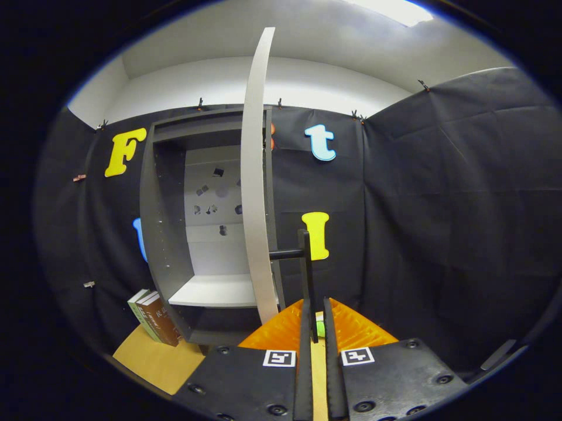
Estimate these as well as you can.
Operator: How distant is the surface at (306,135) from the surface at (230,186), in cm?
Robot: approximately 63.3 cm
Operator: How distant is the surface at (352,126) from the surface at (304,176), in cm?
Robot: approximately 56.4 cm
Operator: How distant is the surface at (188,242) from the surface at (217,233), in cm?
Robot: approximately 13.9 cm
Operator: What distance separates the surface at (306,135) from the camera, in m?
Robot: approximately 1.085 m
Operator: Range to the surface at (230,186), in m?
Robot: approximately 0.759 m
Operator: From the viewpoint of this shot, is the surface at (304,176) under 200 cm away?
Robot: yes
